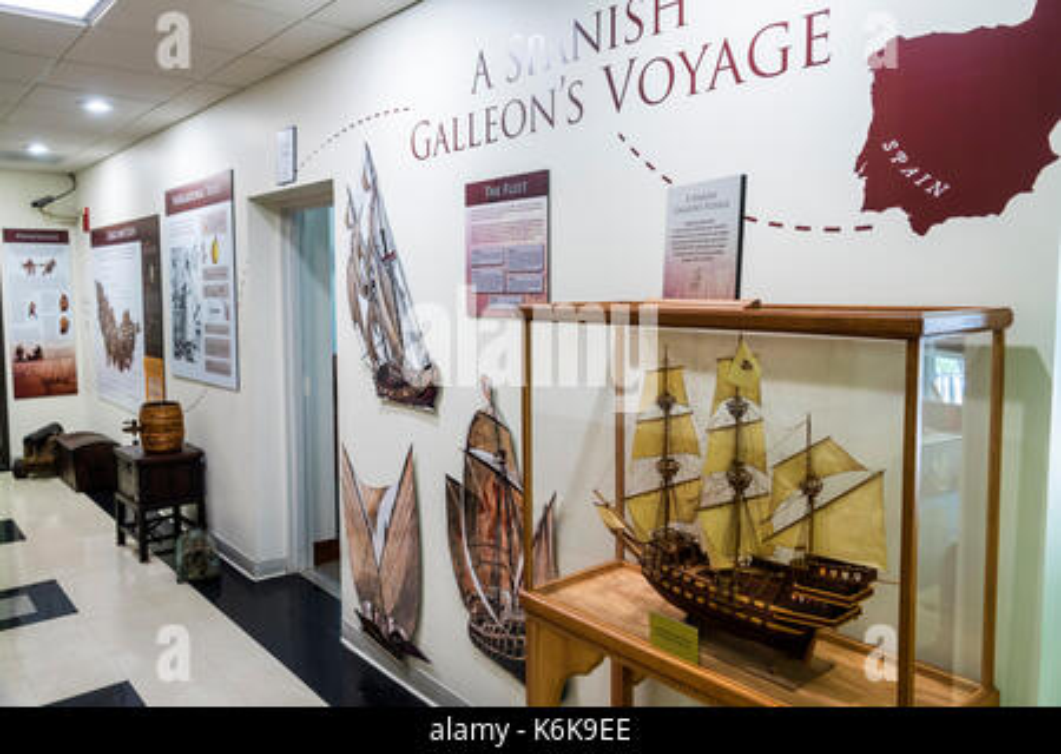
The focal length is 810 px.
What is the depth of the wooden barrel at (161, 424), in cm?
471.5
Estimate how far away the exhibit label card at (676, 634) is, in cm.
153.9
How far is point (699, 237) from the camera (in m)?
1.90
